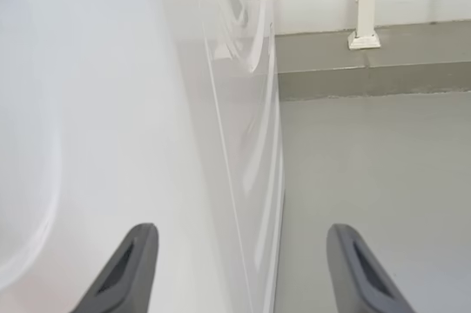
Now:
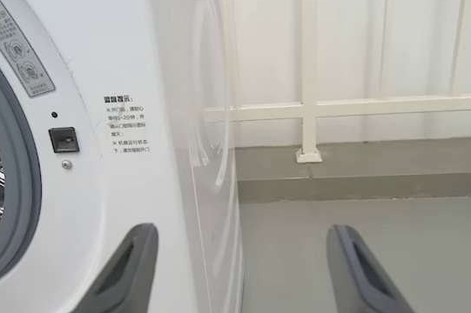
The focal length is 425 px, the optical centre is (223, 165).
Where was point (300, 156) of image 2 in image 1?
[354, 40]
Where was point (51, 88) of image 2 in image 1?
out of view
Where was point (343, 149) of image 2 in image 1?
[406, 31]
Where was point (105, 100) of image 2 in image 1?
out of view
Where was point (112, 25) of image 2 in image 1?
out of view
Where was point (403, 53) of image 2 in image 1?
out of view
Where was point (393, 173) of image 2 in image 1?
[470, 59]
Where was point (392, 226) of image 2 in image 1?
[467, 124]
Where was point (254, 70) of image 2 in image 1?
out of view
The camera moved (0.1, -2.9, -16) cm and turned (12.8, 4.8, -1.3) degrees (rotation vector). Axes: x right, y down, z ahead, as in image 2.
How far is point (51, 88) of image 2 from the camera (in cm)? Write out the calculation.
In image 1: out of view, so can't triangulate
Depth ~ 34.0 cm
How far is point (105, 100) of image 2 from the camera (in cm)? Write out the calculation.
In image 1: out of view, so can't triangulate
Depth ~ 32.0 cm
